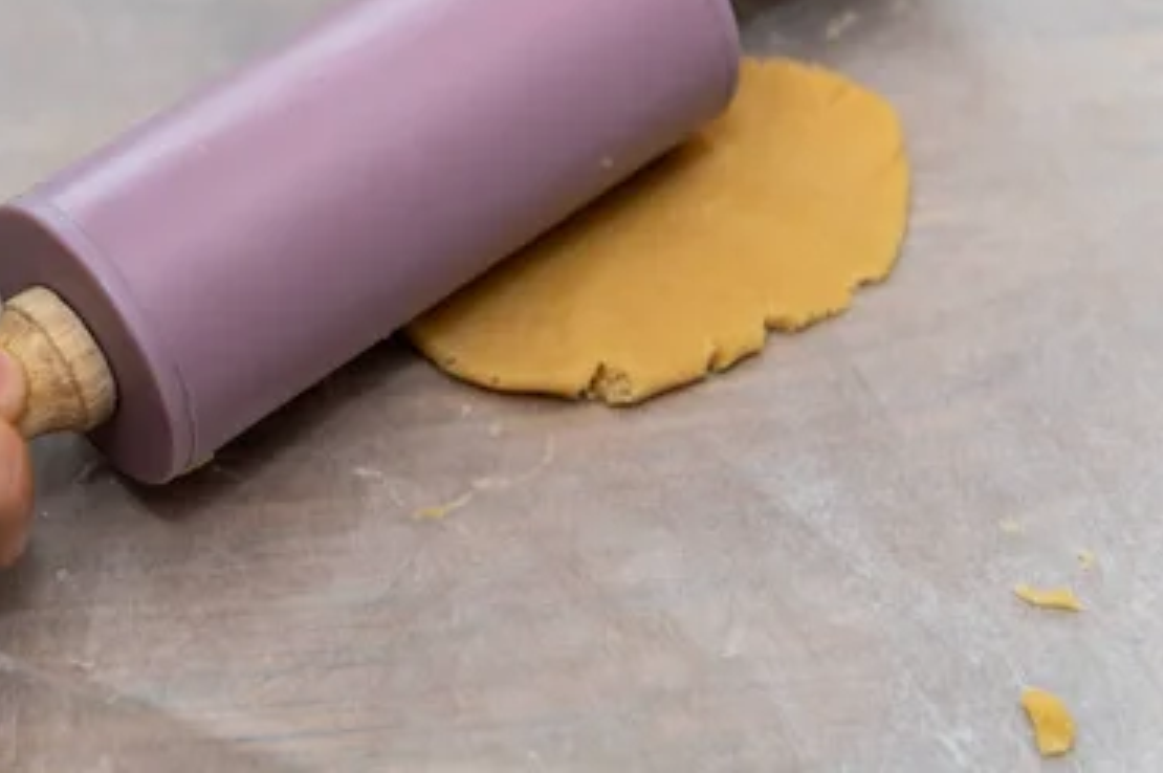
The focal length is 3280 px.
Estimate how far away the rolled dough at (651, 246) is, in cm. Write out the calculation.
Edge pixels: (496, 391), (876, 94)
Actual size ≈ 6.6 cm
Apparent size = √((876 - 496)² + (391 - 94)²) = 482 px
Depth = focal length · actual size / apparent size = 3280 · 6.6 / 482 = 44.9 cm
